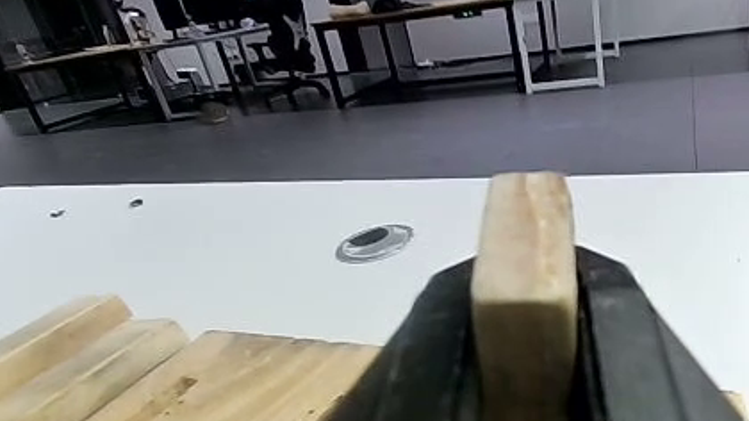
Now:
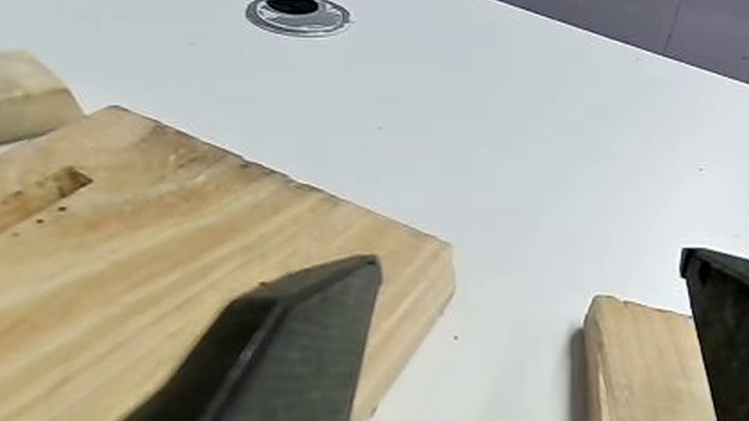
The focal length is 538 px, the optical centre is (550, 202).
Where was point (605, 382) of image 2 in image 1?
out of view
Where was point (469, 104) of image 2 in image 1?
hidden
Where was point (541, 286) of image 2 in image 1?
hidden
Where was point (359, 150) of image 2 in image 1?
hidden
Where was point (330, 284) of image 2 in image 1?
on the gripper
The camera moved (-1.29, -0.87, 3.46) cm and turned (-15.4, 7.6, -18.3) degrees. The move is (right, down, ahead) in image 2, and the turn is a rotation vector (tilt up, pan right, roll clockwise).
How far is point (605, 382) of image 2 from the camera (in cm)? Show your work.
Same point in image 1: out of view, so can't triangulate
Estimated depth ~ 14.7 cm
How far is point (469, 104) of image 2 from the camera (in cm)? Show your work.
Same point in image 1: hidden, so can't triangulate
Estimated depth ~ 28.3 cm
